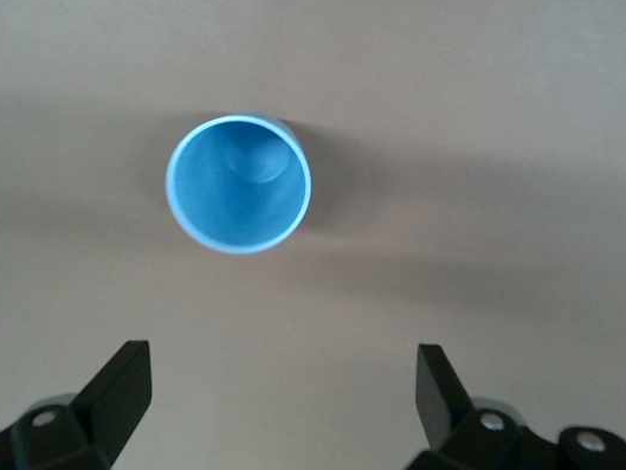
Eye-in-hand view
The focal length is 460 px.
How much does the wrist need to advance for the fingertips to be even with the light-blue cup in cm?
about 20.2 centimetres
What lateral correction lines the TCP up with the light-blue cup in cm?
left by 4.8 centimetres
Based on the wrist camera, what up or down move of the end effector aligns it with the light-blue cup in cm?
up by 4.3 centimetres
